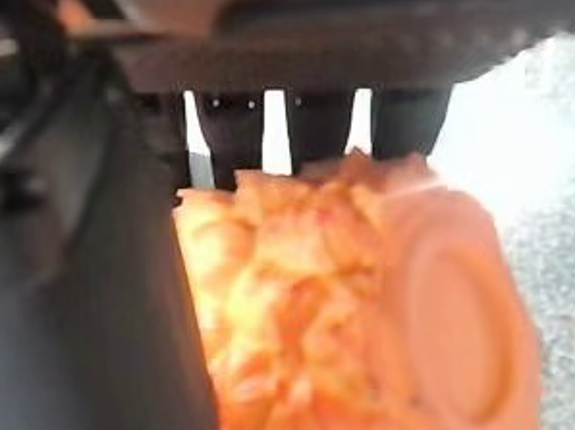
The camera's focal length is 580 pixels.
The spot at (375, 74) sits 7.6 centimeters from the camera.
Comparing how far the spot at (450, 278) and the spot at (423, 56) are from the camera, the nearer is the spot at (423, 56).
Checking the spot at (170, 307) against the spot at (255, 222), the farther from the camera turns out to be the spot at (255, 222).
